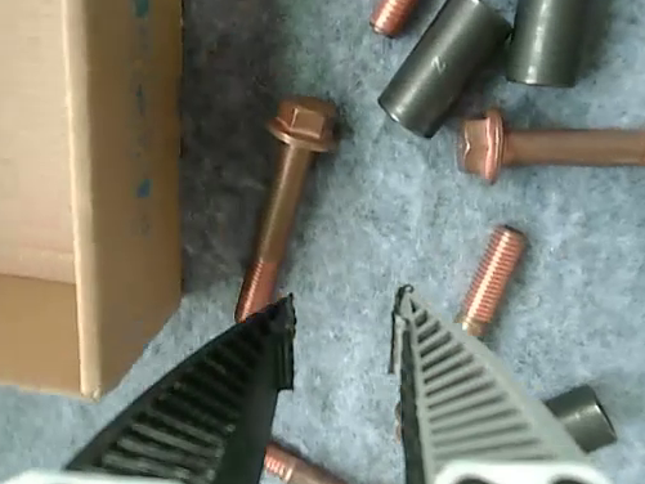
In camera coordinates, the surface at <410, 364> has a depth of 0.104 meters.
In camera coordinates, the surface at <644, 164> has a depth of 0.149 meters.
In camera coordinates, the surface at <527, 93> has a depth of 0.154 meters.
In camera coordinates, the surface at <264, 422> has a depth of 0.111 meters.
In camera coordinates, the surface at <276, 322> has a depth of 0.122 meters.
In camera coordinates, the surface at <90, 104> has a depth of 0.118 meters.
